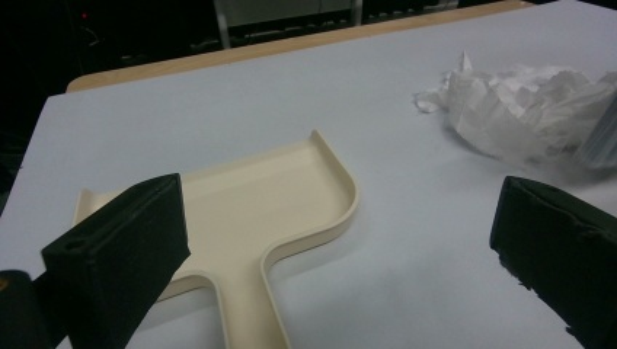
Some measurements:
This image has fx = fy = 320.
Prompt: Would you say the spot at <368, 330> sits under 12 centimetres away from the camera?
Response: no

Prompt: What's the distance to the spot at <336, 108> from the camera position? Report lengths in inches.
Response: ~12.2 inches

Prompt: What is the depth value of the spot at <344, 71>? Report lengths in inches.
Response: ~14.5 inches

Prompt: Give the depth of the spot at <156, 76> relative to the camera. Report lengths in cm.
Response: ~40.7 centimetres

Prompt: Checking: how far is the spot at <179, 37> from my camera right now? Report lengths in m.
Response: ~1.500 metres

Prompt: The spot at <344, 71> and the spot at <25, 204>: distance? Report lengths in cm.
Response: ~31.8 centimetres

